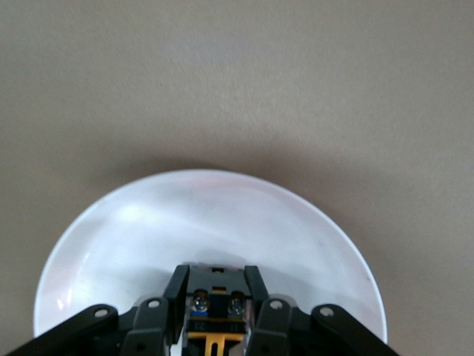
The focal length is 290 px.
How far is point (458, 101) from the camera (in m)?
0.143
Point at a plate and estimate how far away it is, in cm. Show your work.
Position in the image: (196, 216)
Opposite edges: (52, 251), (362, 256)
Apparent size = √((362 - 52)² + (256 - 251)²) = 310 px
Real size ≈ 15.3 cm
Distance from the camera = focal length × real size / apparent size = 290 × 15.3 / 310 = 14.3 cm
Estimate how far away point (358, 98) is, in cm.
14.5
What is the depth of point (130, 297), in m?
0.155
